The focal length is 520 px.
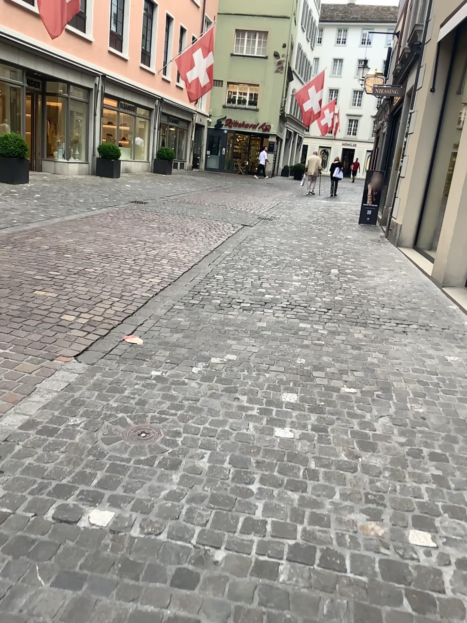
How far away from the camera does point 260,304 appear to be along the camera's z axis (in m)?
4.80

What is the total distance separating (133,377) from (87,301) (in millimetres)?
1492

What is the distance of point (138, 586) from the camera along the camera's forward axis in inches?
63.5

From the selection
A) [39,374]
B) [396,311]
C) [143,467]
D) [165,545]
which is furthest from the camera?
[396,311]

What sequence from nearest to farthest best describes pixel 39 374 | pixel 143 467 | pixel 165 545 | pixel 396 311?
pixel 165 545
pixel 143 467
pixel 39 374
pixel 396 311

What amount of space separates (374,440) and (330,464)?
36 cm

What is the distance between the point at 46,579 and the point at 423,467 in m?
1.65

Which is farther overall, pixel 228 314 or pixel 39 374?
pixel 228 314

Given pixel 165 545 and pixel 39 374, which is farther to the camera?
pixel 39 374

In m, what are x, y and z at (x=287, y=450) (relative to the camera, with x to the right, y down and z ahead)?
(0.26, 0.68, 2.43)

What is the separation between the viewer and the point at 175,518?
193 centimetres

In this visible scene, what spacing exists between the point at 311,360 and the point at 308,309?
1.20 metres

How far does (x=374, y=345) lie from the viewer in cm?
395

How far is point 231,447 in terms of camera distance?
2.41 meters

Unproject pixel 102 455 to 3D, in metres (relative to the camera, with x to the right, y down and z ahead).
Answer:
(-0.57, 0.66, 2.27)

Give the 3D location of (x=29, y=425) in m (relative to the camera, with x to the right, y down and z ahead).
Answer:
(-0.97, 0.58, 2.48)

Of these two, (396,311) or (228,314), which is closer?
(228,314)

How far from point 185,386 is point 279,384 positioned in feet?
1.92

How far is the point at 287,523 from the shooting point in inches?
76.5

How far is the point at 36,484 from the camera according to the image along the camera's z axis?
2.06m

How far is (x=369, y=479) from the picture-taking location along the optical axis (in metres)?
2.25

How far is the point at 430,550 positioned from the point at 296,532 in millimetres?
482

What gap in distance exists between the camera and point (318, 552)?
5.94 ft
